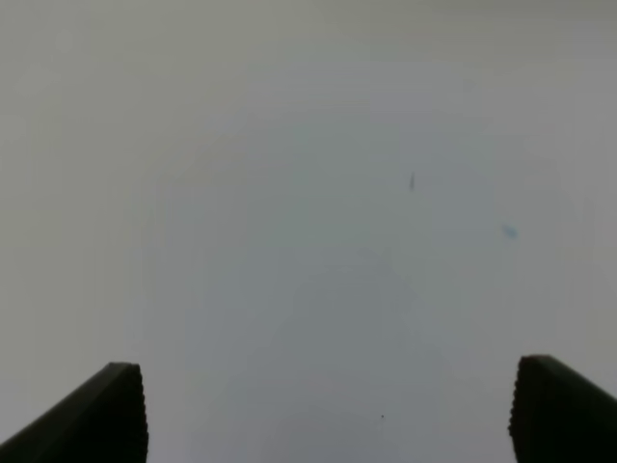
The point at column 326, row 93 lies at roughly 41.0 cm from the camera.
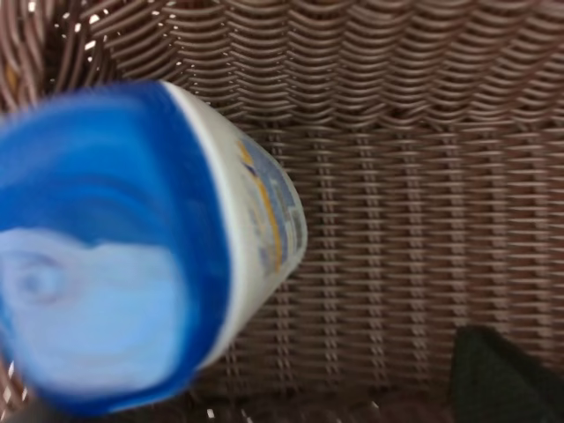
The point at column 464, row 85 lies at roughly 23.2 cm from the camera.
